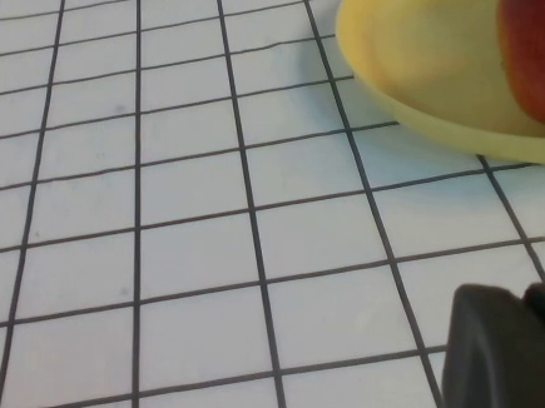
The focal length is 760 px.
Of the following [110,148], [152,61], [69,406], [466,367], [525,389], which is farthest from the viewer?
[152,61]

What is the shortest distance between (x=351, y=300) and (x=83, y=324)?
3.92 inches

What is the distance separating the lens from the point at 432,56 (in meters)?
0.372

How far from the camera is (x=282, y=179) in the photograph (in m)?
0.327

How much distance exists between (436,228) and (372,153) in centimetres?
5.1

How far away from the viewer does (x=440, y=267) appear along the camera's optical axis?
285 mm

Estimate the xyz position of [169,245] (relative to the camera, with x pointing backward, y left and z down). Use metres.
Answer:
(-0.306, 0.042, 0.017)

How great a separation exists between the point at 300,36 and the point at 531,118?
0.434 ft

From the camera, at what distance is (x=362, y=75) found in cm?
33.7

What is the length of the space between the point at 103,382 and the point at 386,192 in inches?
5.32

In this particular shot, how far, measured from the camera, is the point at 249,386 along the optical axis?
0.256 metres

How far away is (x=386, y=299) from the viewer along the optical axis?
0.276 metres

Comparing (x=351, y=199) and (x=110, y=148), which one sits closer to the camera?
(x=351, y=199)

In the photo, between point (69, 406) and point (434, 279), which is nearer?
point (69, 406)

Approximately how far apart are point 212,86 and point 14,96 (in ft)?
0.352

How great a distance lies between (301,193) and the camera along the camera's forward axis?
32.0cm

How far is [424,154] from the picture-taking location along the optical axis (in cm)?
32.9

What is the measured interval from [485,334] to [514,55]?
219 millimetres

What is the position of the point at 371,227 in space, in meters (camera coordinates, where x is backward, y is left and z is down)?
(-0.302, -0.039, 0.009)

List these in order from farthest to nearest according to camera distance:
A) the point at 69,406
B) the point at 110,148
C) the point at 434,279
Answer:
the point at 110,148 > the point at 434,279 > the point at 69,406

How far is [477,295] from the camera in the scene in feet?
0.358

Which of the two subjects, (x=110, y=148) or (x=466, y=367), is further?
(x=110, y=148)

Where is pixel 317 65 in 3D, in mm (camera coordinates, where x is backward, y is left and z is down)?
(-385, -23, -70)
